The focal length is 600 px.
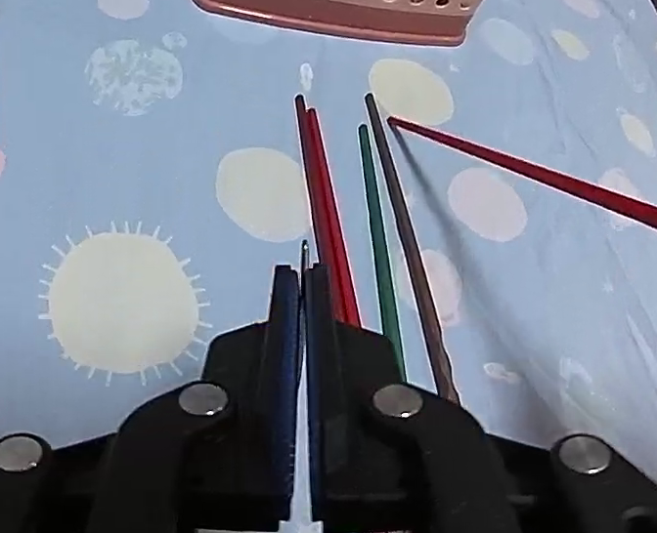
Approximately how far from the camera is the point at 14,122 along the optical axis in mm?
247

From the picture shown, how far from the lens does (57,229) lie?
0.775 feet

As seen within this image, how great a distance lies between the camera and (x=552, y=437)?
0.27m

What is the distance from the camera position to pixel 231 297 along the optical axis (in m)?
0.25

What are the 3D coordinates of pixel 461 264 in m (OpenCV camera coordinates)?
(0.067, 0.000, 0.298)

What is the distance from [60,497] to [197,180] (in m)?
0.21

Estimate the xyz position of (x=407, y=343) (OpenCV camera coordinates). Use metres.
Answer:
(0.035, 0.035, 0.268)

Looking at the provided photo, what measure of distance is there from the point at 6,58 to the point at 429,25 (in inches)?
10.18

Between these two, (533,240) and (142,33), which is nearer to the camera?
(142,33)

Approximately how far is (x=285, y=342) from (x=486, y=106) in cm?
29.8

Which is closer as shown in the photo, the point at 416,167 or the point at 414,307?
the point at 414,307

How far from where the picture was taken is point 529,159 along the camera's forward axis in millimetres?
348

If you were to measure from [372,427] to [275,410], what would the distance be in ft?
0.05

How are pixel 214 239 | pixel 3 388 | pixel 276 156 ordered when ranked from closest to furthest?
pixel 3 388, pixel 214 239, pixel 276 156

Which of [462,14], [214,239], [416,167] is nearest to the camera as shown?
[214,239]

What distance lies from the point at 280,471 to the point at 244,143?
0.23 m

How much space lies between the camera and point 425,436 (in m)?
0.08

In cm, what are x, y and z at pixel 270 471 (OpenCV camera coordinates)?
(-0.7, 2.8, 7.8)

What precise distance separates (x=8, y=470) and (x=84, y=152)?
0.703 ft

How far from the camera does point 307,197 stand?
28.6 cm

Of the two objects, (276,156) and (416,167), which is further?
(416,167)

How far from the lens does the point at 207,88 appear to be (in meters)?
0.29

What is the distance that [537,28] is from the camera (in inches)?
16.67
